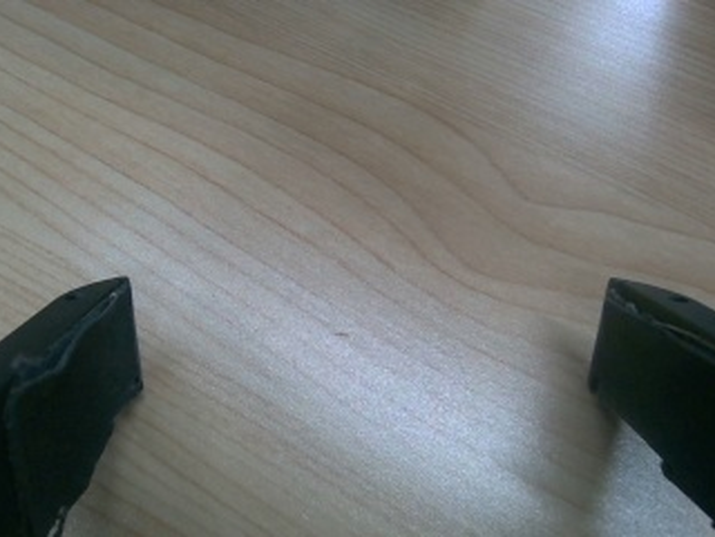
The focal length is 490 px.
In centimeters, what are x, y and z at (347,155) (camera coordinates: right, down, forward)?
(-0.3, -2.9, 12.3)

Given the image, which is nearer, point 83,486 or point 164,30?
point 83,486

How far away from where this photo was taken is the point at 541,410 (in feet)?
0.330

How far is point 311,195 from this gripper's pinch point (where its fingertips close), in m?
0.029

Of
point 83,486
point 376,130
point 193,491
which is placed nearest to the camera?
point 83,486

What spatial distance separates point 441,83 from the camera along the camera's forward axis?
13.7 cm

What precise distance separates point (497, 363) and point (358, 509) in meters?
0.040

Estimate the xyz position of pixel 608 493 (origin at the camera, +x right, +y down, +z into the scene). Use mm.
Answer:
(47, 43, 95)

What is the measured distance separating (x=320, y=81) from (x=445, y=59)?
37 mm

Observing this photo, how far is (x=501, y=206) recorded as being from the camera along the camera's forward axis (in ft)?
0.396

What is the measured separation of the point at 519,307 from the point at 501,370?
0.050 ft

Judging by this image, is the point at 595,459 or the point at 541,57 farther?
the point at 541,57

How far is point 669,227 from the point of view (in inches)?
4.84

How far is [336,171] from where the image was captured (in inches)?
4.77

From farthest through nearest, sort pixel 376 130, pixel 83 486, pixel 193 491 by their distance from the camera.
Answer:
pixel 376 130
pixel 193 491
pixel 83 486

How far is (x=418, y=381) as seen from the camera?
0.329 ft

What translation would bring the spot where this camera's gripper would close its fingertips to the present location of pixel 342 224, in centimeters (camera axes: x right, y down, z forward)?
(-0.4, -1.9, 0.2)

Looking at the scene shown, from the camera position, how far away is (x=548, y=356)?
4.15 inches

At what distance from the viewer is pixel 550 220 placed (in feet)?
0.395

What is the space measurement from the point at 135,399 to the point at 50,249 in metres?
0.041

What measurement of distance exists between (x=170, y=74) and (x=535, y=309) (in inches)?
4.41

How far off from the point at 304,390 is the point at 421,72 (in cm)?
9.4

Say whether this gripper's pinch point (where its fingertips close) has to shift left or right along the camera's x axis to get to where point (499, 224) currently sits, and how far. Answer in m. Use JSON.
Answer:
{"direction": "right", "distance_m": 0.033}

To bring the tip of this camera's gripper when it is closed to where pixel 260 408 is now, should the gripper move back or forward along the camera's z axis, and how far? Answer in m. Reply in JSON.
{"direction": "back", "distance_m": 0.018}

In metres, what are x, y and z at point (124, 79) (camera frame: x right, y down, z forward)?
(-0.064, -0.052, 0.128)

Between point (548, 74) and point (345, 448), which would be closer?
point (345, 448)

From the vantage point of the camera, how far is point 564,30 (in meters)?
0.151
